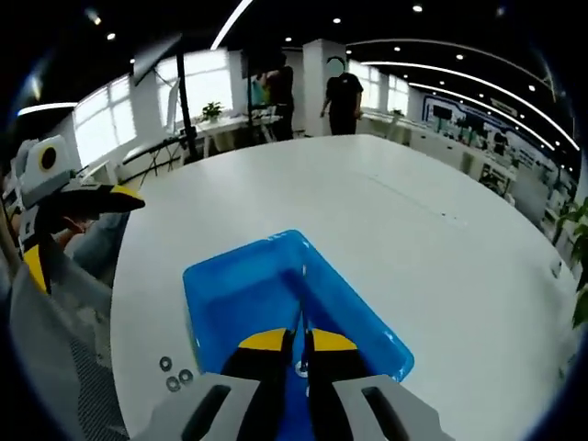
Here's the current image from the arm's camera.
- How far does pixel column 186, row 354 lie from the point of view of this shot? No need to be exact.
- 14 cm
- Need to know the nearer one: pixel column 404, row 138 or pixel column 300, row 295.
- Pixel column 300, row 295
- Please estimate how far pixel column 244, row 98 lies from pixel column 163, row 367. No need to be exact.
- 460 cm
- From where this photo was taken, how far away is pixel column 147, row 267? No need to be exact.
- 22 cm
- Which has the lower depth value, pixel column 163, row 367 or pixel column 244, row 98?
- Pixel column 163, row 367
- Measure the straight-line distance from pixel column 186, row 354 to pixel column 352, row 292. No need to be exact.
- 17 cm
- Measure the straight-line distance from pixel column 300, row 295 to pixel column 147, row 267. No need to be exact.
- 23 cm
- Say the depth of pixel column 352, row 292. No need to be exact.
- 14 cm
